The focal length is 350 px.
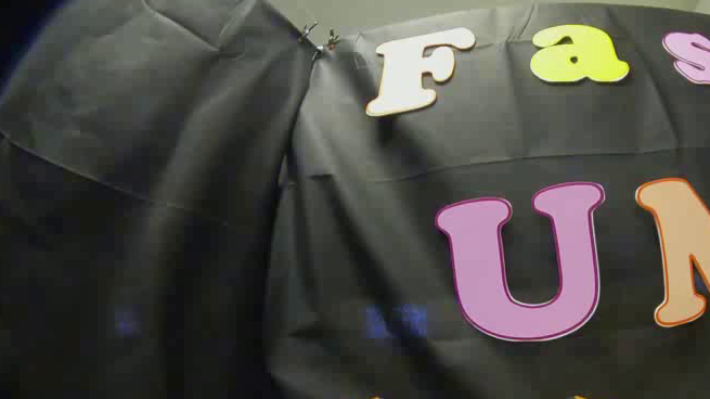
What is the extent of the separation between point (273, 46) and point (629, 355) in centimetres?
105.0

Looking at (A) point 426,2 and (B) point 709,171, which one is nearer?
(B) point 709,171

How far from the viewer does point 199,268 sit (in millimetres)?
588

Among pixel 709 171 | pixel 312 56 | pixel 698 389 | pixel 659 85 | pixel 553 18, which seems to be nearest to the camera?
pixel 698 389

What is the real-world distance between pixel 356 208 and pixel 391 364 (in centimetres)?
35.9

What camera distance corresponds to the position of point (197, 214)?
59.6 centimetres

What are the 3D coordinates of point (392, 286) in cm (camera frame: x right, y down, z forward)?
(6.8, 18.7, 63.8)

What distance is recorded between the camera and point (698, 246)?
37.2cm

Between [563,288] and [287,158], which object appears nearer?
[563,288]

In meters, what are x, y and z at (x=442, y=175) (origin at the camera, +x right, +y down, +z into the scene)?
(0.165, -0.054, 0.649)

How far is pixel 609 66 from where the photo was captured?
0.57 meters

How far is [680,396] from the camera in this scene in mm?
309

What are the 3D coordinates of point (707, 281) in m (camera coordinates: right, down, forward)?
(0.586, 0.141, 0.344)

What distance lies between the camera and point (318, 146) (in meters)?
0.77

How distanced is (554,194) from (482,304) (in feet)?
0.85

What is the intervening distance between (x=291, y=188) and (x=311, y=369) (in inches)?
17.07

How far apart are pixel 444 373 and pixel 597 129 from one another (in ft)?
2.03

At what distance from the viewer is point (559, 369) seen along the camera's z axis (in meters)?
0.46

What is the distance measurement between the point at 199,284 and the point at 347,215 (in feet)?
1.08

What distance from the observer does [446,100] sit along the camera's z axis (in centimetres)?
70.4

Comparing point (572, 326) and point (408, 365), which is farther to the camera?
point (408, 365)

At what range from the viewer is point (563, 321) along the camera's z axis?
47.0cm

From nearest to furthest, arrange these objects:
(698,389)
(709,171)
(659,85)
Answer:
(698,389) → (709,171) → (659,85)
